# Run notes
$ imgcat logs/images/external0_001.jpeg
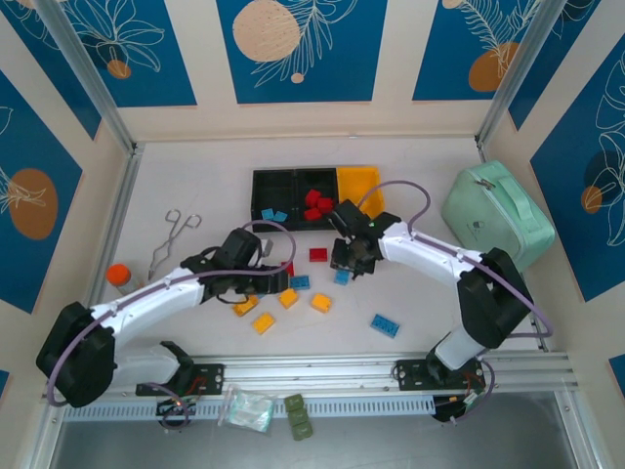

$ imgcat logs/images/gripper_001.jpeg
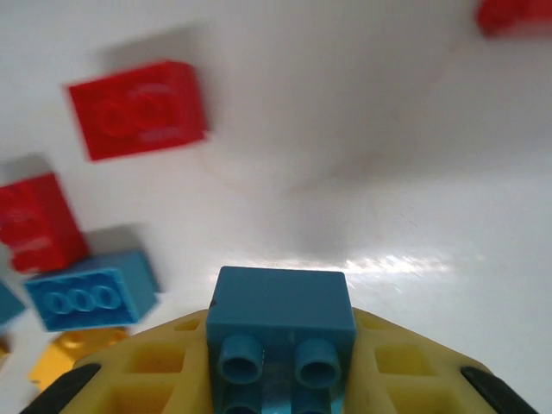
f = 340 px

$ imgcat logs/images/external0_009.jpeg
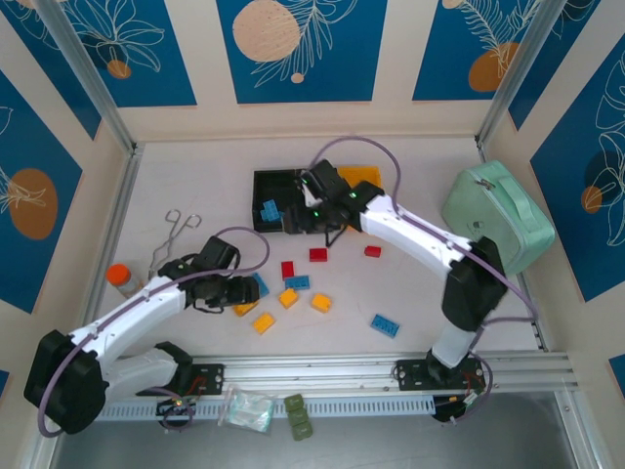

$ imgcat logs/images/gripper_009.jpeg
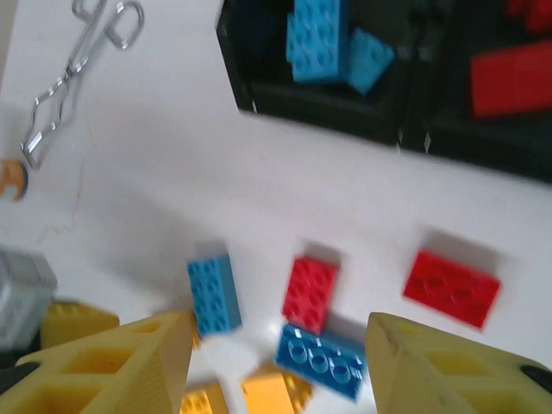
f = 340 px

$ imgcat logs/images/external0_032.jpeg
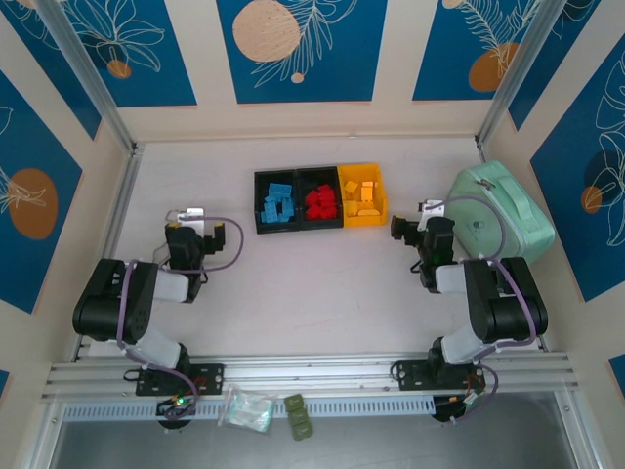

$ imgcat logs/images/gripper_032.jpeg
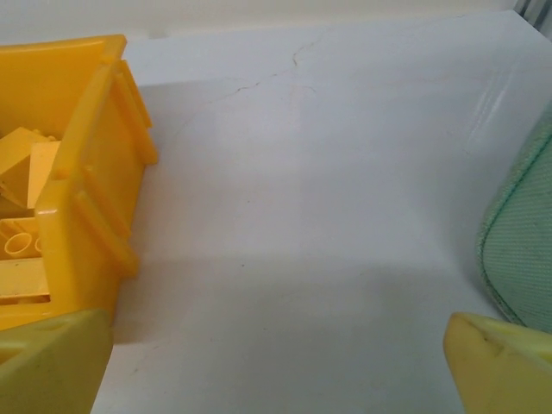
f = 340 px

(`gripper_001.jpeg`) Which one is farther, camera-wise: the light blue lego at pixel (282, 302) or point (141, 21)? point (141, 21)
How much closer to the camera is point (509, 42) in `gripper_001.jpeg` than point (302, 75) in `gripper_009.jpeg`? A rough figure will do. 11 cm
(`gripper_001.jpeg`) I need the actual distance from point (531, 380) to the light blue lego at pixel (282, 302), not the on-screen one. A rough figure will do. about 14 cm
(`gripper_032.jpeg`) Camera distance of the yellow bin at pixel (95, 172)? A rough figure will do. about 15 cm
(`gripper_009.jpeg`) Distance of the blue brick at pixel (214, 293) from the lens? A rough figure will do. about 28 cm
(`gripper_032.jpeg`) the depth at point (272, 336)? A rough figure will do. about 16 cm
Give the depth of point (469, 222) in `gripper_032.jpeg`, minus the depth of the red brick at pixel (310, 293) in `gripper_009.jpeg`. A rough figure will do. -5 cm
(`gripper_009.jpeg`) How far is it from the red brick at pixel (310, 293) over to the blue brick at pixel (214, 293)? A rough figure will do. about 8 cm
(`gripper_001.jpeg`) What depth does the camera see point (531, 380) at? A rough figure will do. about 15 cm
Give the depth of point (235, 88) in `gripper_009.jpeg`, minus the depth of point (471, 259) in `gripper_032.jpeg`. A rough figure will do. 6 cm
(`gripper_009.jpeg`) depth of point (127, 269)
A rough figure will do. about 35 cm
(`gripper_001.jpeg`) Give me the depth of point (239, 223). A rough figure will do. about 16 cm
